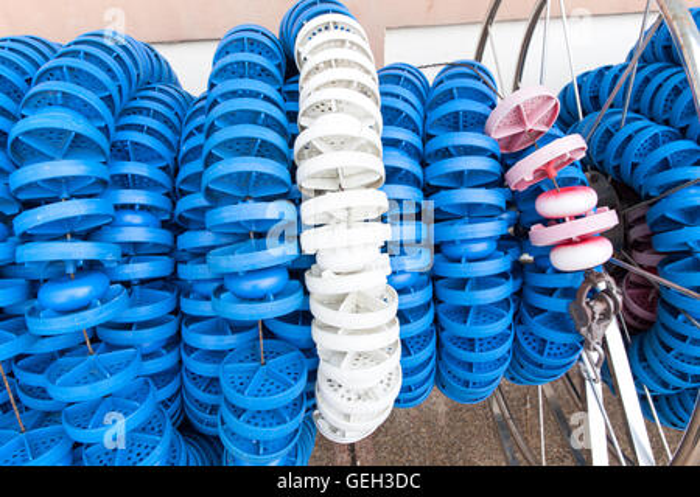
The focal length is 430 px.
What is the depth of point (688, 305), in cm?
55.7
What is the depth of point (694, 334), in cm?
55.9
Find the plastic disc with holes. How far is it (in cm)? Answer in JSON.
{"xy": [59, 180], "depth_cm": 49.4}
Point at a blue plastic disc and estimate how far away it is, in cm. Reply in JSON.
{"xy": [78, 319], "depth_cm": 47.6}
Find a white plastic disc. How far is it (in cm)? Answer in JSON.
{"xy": [339, 171], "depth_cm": 47.1}
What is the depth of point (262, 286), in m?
0.495
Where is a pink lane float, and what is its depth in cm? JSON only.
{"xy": [548, 163], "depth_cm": 53.1}
